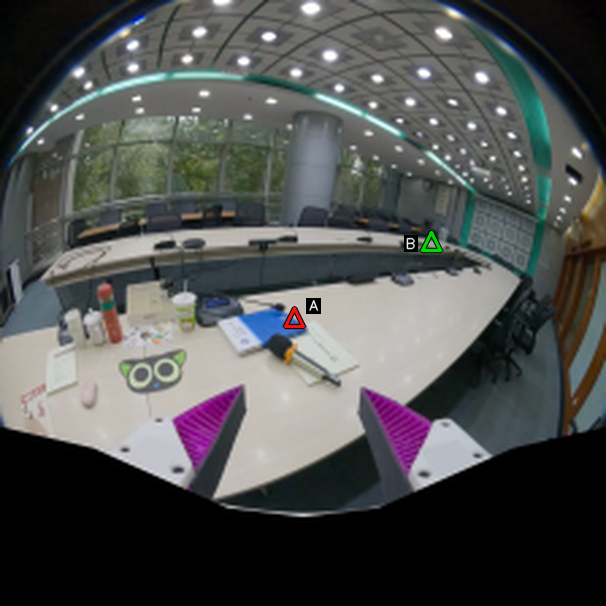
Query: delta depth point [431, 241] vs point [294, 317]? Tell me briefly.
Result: Roughly 353.9 cm.
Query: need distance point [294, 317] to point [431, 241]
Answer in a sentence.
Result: My estimate is 476.9 cm.
